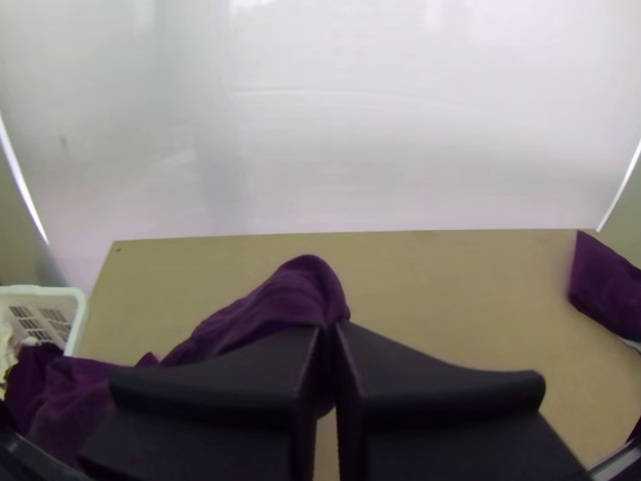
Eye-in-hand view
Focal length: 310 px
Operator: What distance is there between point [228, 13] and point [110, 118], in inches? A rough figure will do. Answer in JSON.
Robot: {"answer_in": 12}
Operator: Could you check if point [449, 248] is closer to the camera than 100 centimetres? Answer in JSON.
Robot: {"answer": true}
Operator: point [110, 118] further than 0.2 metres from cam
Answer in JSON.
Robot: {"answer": true}
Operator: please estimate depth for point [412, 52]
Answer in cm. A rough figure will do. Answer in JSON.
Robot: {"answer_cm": 45}
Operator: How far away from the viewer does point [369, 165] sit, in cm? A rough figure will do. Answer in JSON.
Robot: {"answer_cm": 60}
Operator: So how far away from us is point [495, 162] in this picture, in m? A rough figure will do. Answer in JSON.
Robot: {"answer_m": 0.61}
